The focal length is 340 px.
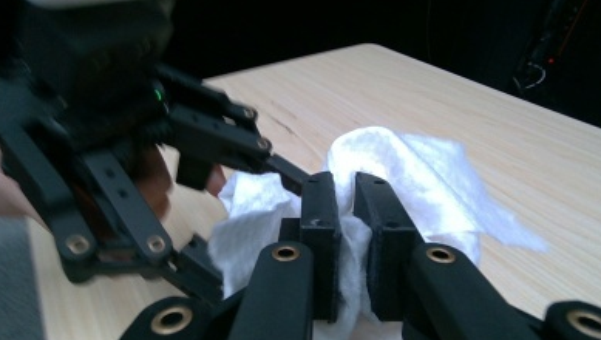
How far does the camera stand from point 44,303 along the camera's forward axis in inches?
8.86

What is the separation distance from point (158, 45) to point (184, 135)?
0.133 feet

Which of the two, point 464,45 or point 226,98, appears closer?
point 226,98

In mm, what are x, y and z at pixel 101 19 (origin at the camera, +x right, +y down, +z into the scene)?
(-73, -55, 125)

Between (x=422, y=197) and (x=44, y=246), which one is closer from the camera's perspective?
(x=422, y=197)

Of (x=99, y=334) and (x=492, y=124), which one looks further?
(x=492, y=124)

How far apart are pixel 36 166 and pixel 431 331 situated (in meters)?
0.13

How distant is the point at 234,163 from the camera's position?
0.547 ft

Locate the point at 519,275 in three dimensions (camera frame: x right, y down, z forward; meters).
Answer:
(0.165, 0.080, 0.246)

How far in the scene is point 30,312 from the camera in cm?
92.0

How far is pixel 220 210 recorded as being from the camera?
29.6 cm

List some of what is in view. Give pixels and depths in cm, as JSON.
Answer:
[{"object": "white wipe", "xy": [399, 167], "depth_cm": 10.1}]

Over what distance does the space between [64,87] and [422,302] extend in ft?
0.46

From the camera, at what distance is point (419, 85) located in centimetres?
52.1

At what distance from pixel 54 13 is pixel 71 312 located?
193mm

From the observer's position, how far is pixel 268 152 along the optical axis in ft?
0.53

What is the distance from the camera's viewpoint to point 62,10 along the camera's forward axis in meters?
0.11

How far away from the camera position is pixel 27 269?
1.03 m
